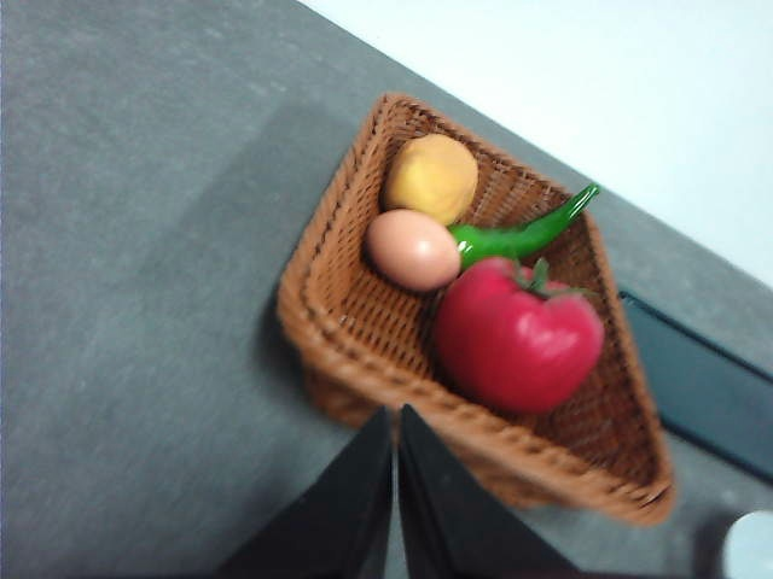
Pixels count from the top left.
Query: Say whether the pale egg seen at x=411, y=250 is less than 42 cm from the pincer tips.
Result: yes
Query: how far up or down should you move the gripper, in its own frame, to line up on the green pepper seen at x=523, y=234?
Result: down 3.1 cm
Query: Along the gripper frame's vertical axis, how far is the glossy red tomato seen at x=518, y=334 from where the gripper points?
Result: down 3.7 cm
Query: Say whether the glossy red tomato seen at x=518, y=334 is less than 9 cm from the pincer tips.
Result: no
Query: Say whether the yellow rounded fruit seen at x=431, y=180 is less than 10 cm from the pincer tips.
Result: no
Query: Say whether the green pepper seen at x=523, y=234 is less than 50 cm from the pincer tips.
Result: yes
